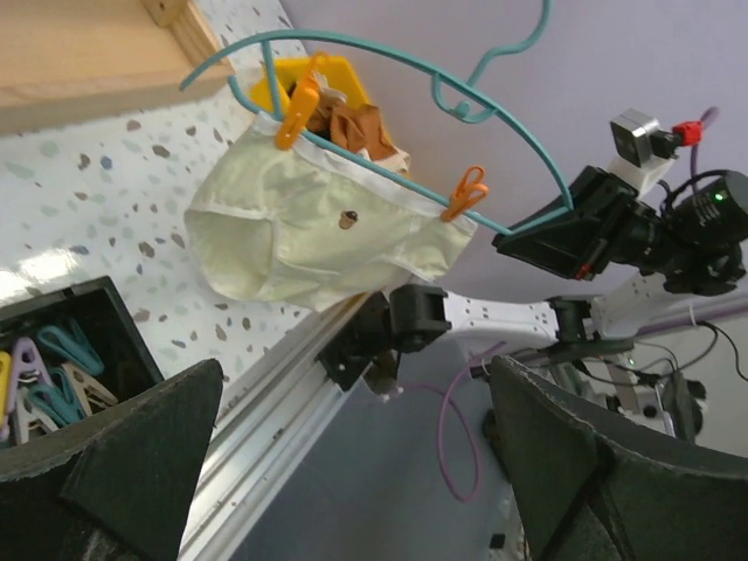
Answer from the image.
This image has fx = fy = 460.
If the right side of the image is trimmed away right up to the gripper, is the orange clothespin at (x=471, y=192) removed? yes
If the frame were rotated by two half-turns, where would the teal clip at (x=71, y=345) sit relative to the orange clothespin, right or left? left
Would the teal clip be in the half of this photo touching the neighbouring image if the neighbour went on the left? yes
